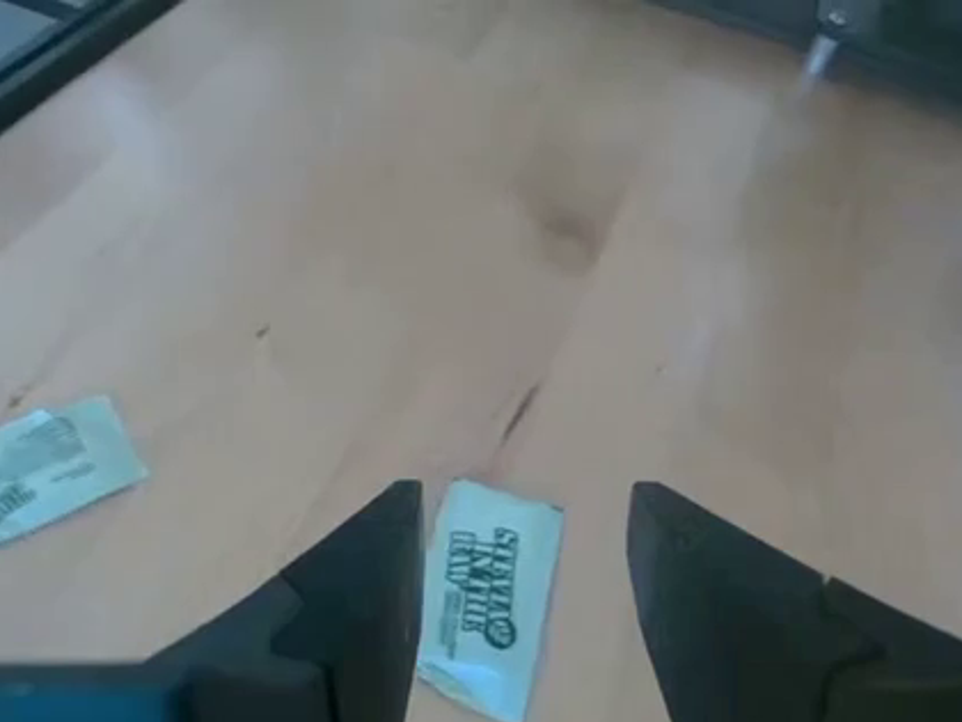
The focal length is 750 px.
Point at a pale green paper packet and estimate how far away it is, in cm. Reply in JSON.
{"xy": [53, 459], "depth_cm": 21.0}
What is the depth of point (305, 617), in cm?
6.5
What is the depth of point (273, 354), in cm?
24.1
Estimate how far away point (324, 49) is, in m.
0.35
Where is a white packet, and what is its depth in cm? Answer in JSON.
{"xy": [495, 530], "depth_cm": 20.9}
